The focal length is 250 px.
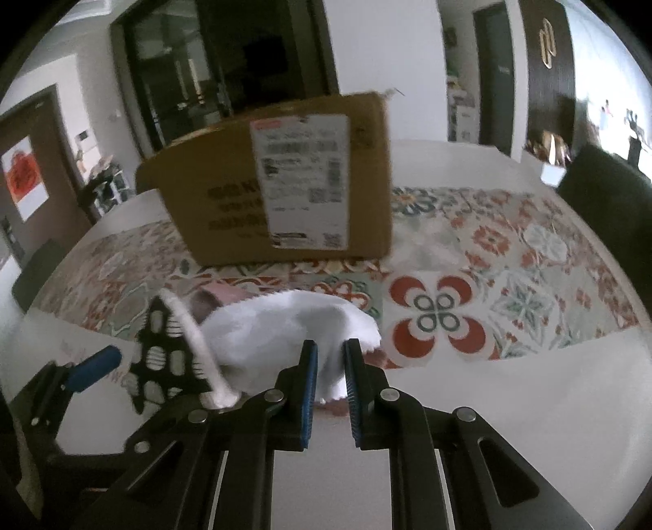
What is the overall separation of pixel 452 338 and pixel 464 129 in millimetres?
3648

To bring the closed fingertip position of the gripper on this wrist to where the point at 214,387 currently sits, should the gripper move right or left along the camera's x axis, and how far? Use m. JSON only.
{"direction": "left", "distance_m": 0.066}

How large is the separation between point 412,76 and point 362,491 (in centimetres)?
154.4

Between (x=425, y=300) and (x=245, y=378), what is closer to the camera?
(x=245, y=378)

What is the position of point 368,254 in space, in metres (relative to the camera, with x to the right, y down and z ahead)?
(0.038, -0.025, 0.243)

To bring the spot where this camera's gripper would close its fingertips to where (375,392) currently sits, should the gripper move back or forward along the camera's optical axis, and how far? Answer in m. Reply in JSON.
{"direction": "back", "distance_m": 0.049}

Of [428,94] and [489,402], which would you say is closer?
[489,402]

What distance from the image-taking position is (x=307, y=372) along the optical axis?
9.2 centimetres

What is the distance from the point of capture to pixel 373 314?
202 mm

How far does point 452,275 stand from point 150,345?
0.26 metres

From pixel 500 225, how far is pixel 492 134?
3.37 metres

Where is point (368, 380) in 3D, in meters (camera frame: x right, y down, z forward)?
(0.014, 0.037, 0.087)

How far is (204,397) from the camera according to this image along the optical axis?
11.9 cm

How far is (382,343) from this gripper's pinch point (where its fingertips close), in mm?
66

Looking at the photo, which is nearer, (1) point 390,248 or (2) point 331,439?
(2) point 331,439

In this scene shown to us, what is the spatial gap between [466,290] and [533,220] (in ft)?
0.66

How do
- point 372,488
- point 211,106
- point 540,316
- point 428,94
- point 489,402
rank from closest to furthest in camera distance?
point 372,488
point 489,402
point 540,316
point 428,94
point 211,106

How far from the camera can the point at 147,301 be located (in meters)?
0.26

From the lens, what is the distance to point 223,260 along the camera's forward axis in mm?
269

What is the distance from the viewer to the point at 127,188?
4.903 feet

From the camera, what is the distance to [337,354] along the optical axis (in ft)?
0.42

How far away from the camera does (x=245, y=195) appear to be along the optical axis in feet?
0.68

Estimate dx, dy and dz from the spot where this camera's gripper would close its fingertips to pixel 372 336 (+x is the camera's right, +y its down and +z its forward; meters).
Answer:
(0.024, -0.003, 0.016)

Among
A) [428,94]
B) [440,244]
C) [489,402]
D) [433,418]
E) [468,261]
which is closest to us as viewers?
[433,418]

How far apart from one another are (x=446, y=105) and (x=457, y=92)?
2480 mm

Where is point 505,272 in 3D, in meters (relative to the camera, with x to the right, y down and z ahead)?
(0.177, -0.008, 0.208)

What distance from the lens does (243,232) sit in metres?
0.24
